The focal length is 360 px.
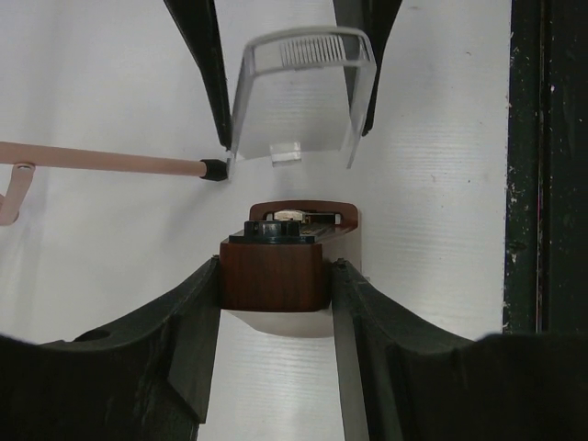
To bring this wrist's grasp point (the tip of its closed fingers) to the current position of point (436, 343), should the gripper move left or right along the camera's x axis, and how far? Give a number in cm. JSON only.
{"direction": "right", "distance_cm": 3.3}

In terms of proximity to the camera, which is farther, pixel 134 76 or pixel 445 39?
pixel 134 76

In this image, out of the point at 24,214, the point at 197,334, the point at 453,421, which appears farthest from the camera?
the point at 24,214

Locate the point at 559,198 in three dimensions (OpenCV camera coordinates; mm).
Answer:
(226, -22, 306)

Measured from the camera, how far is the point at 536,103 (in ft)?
1.042

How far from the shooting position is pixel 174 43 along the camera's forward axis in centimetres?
36.0

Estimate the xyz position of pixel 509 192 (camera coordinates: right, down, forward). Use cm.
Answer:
(18.7, -2.9, 31.4)

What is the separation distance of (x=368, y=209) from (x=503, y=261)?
12.2 cm

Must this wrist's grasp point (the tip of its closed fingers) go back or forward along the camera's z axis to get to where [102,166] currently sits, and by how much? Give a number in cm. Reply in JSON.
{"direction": "forward", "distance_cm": 10.2}

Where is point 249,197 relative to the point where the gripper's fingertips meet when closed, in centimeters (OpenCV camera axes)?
(-3.7, -4.4, 18.5)

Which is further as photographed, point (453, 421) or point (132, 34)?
point (132, 34)

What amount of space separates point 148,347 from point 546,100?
0.378 m

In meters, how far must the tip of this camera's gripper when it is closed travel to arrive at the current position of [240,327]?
0.193

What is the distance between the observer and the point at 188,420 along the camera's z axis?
91mm

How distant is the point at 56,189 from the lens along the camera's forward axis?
0.357 metres

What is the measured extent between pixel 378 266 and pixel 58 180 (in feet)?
1.064

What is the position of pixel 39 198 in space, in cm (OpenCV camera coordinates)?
(-25.8, -2.6, 35.8)

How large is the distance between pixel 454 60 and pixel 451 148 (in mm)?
84

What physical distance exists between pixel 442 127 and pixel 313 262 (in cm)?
25.2

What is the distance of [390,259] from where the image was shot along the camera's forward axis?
31.5 centimetres

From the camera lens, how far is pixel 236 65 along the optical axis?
351 millimetres

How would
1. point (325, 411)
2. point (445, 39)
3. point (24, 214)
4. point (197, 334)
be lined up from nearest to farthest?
1. point (197, 334)
2. point (325, 411)
3. point (445, 39)
4. point (24, 214)

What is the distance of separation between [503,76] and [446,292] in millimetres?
201

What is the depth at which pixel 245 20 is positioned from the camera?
354mm

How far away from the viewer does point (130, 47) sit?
365 millimetres

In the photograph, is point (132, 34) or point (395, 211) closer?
point (395, 211)

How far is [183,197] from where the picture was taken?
13.45 inches
